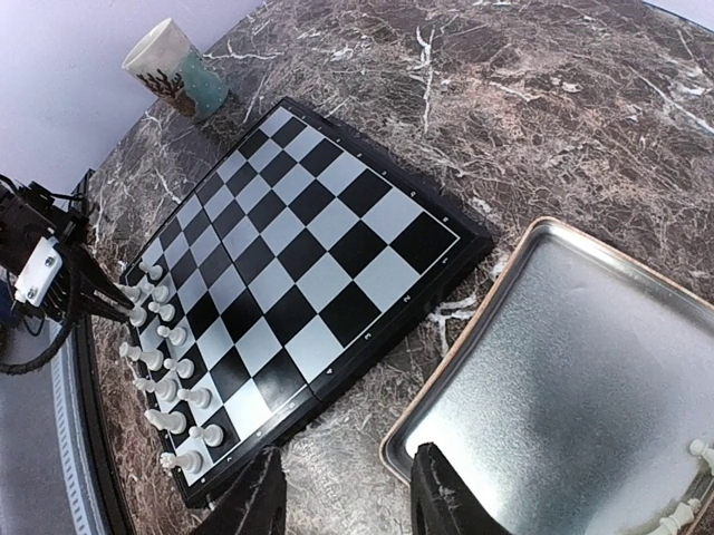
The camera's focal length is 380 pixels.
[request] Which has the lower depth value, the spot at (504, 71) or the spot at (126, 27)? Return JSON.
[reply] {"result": "spot at (504, 71)"}
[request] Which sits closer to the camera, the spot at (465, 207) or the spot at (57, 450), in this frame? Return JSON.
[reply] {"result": "spot at (465, 207)"}
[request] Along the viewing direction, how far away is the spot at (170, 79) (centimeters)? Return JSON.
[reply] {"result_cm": 41.3}
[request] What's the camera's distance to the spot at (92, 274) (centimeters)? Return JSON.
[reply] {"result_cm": 27.0}
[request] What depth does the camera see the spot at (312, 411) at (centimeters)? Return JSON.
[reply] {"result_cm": 22.4}
